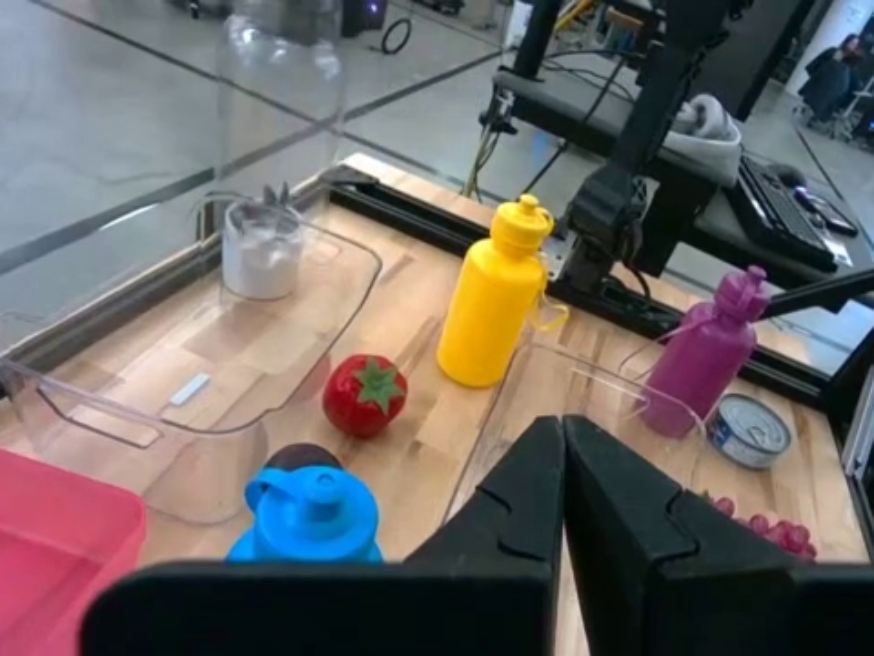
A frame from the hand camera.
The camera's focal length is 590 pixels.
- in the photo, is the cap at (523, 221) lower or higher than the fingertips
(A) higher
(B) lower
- (A) higher
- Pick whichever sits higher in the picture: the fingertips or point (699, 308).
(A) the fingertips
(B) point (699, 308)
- (B) point (699, 308)
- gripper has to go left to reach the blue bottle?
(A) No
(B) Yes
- (B) Yes
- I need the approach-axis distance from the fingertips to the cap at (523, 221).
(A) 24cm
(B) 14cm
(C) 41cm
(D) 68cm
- (C) 41cm
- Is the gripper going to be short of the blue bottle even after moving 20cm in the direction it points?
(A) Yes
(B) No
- (B) No
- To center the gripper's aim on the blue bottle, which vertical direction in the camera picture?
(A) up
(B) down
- (B) down
